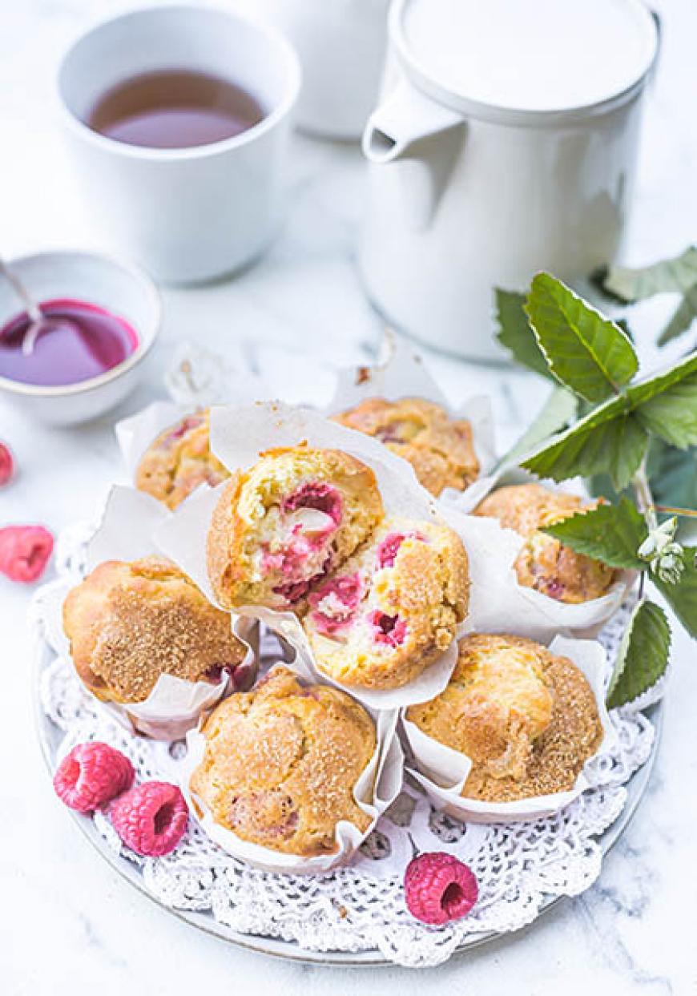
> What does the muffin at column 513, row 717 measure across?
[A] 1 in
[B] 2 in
[B]
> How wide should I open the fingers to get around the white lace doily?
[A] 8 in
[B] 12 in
[A]
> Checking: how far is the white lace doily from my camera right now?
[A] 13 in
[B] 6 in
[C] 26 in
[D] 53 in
[C]
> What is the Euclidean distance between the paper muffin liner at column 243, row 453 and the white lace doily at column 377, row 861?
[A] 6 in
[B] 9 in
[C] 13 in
[A]
